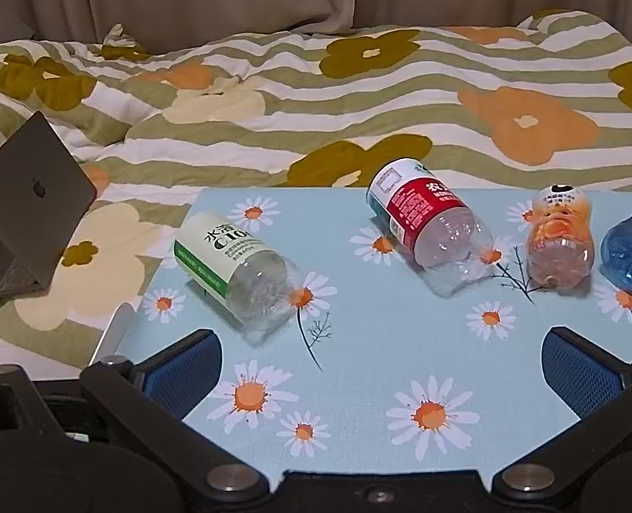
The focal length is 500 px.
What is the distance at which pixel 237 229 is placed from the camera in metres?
0.414

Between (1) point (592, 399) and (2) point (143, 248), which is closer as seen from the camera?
(1) point (592, 399)

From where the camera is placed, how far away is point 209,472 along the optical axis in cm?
6.6

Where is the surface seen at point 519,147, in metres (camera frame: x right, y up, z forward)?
(0.371, 0.199, 0.849)

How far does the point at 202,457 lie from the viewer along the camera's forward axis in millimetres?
70

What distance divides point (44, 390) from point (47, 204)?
0.806m

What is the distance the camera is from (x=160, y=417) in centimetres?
8.0

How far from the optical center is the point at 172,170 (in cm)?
94.2

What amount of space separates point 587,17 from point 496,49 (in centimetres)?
34.5

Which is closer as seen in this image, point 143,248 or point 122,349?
point 122,349

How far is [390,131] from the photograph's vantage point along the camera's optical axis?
2.943 ft

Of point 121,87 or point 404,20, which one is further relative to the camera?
point 404,20

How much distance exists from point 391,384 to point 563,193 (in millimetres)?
223

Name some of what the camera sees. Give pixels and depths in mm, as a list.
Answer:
- laptop [26,211]: 724 mm
- green-and-white cup [234,268]: 378 mm
- orange cup [559,241]: 360 mm
- table [392,359]: 371 mm
- red-labelled cup [425,221]: 398 mm

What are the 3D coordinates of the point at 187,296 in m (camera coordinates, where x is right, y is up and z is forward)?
(-0.116, -0.036, 0.442)

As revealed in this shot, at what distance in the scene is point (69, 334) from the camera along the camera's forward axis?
696 mm

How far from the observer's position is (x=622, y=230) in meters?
0.359

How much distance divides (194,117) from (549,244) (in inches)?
33.48
